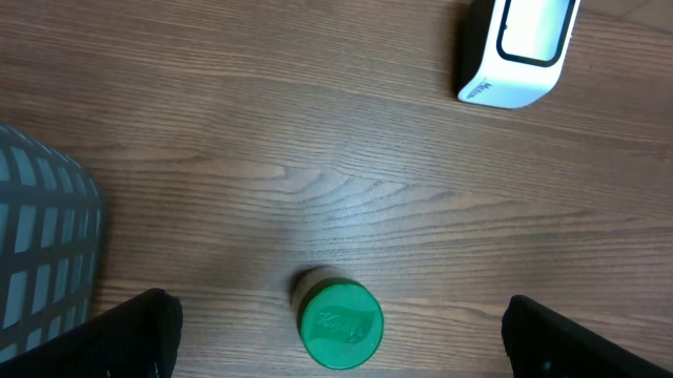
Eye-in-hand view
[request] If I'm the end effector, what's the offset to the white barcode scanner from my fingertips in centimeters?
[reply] Move 17.3 centimetres to the right, 6.7 centimetres up and 28.9 centimetres forward.
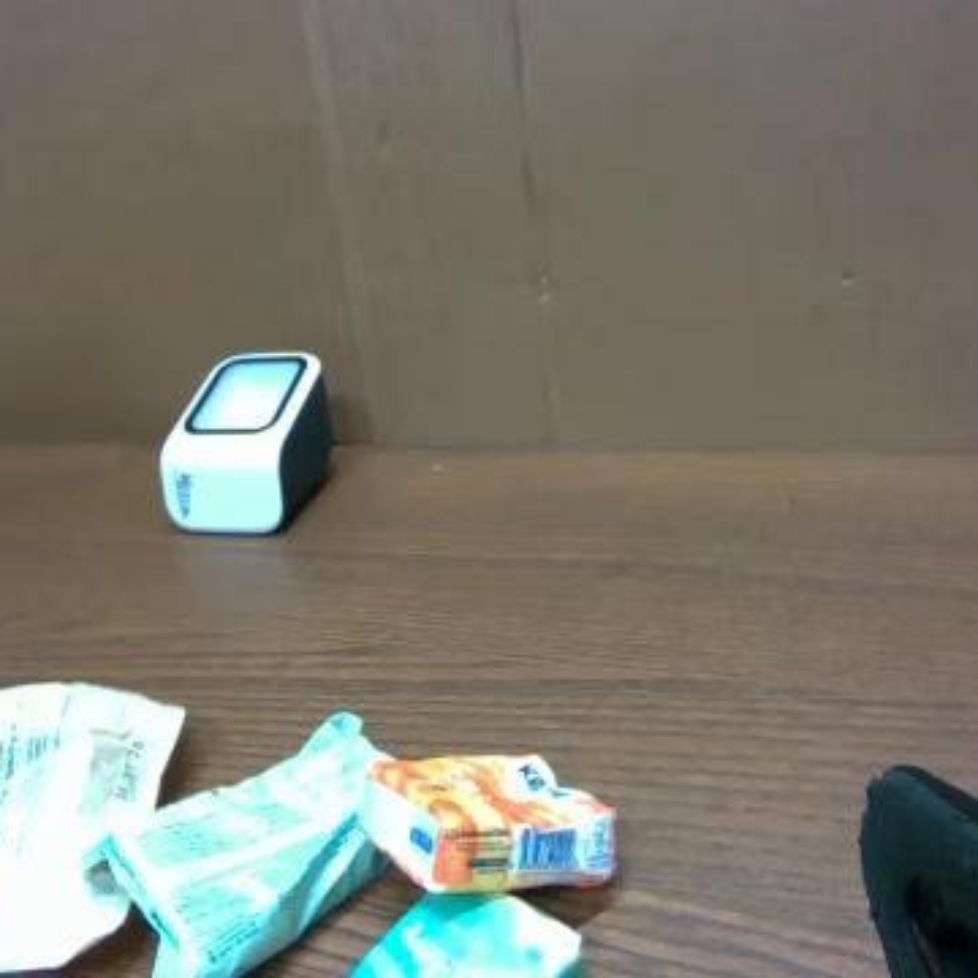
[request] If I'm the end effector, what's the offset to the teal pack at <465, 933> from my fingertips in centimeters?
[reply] Move 0.6 centimetres to the right, 15.9 centimetres down and 11.1 centimetres forward.
